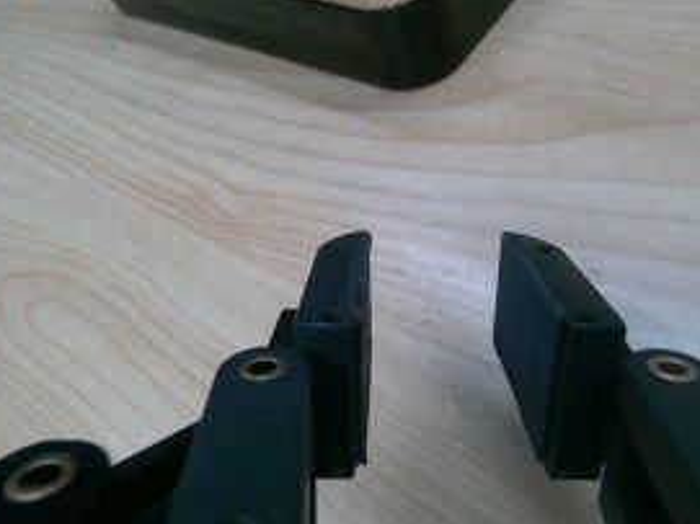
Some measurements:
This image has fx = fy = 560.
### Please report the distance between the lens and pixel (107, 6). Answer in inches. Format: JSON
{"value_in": 11.3}

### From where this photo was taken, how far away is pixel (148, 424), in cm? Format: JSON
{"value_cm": 14.6}

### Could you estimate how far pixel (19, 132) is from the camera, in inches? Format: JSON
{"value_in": 9.8}

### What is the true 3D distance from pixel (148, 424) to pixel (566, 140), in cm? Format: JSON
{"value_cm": 13.2}

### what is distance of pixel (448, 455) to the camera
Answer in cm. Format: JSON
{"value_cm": 11.6}

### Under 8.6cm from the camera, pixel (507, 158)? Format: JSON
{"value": false}

